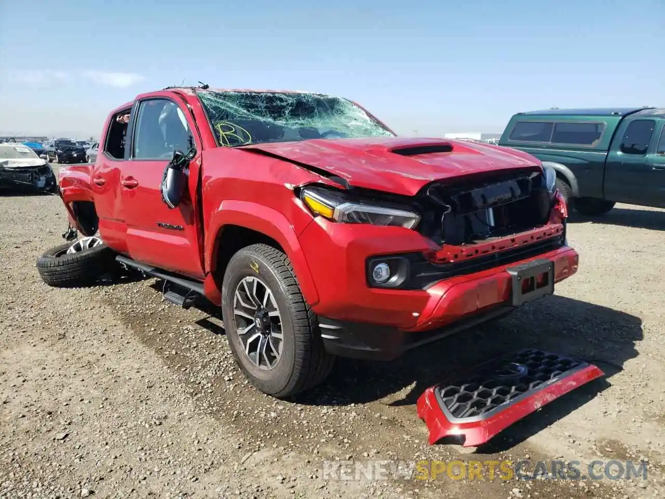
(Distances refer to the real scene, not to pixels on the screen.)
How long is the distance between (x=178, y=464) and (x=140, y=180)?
235cm

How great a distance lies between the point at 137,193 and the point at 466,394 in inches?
113

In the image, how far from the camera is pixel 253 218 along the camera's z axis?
9.59 feet

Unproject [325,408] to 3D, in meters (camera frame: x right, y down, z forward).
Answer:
(-0.04, 0.90, 3.00)

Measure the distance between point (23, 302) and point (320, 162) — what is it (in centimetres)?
380

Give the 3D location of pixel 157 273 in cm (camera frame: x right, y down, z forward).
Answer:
(-141, 20, 430)

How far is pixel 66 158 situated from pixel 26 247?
89.4 feet

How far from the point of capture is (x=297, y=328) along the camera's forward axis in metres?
2.74

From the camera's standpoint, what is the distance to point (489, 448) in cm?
256

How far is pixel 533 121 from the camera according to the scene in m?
9.89

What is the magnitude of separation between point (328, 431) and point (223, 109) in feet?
7.67

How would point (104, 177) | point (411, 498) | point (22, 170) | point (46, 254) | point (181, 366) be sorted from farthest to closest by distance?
point (22, 170) > point (46, 254) > point (104, 177) > point (181, 366) > point (411, 498)

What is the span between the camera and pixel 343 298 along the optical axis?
2.52 metres

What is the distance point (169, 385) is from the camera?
334 cm

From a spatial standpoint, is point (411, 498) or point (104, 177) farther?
point (104, 177)

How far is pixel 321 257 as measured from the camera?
2.55m

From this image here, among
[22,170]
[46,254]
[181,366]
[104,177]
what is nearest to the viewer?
[181,366]

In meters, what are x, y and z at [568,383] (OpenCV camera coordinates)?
(1.28, 0.73, 2.89)

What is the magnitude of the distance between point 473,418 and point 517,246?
98 centimetres

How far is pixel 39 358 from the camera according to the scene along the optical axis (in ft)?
12.4

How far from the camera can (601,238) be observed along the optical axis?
25.3ft

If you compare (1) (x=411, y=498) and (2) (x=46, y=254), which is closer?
(1) (x=411, y=498)

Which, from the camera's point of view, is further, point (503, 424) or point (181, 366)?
point (181, 366)
